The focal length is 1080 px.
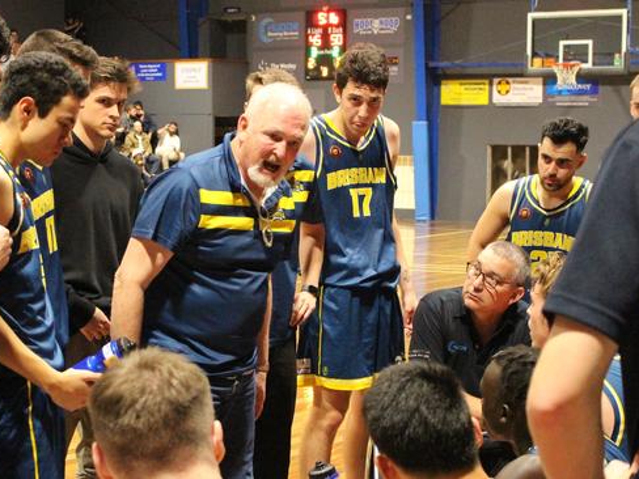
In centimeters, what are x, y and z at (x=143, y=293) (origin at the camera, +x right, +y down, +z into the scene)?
(-59, 18, 360)

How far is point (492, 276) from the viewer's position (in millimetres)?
4553

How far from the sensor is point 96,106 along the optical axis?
4.36 metres

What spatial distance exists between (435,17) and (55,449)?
1861 cm

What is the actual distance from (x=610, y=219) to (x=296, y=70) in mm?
21207

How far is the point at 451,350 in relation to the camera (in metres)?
4.68

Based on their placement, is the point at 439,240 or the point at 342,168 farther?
the point at 439,240

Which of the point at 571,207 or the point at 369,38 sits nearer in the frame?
the point at 571,207

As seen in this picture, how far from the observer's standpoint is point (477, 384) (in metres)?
4.64

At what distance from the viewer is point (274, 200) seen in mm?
3790

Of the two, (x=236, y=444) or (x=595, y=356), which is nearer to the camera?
(x=595, y=356)

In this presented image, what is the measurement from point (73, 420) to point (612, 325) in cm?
341

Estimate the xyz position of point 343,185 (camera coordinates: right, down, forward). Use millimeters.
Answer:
(116, -261, 5187)

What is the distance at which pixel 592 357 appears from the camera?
4.93 feet

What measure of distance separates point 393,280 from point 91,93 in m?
1.81

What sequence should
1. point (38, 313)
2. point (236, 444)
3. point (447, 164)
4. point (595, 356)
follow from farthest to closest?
point (447, 164) → point (236, 444) → point (38, 313) → point (595, 356)

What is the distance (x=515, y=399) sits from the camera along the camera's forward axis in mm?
2908

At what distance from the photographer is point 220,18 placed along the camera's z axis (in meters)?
23.5

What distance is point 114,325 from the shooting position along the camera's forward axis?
3569 mm

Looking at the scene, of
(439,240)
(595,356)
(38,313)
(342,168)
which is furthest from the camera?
(439,240)

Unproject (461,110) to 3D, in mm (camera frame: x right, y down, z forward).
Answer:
(2733, -2484, 20864)

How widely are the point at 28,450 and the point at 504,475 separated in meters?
1.45

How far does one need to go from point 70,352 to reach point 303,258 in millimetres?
1300
